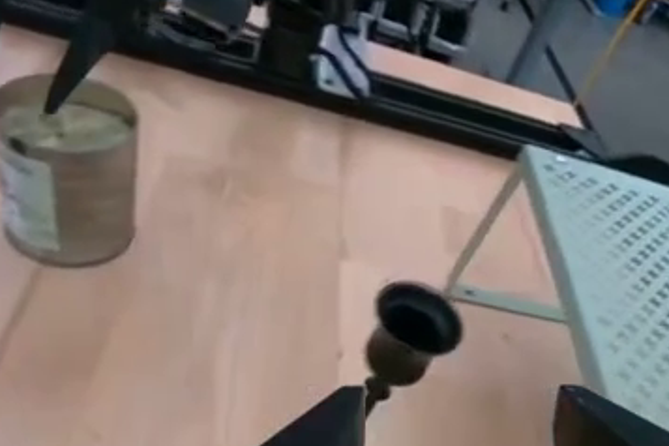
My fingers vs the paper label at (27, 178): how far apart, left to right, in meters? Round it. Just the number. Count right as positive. -0.21
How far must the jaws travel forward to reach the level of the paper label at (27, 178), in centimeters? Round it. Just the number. 23
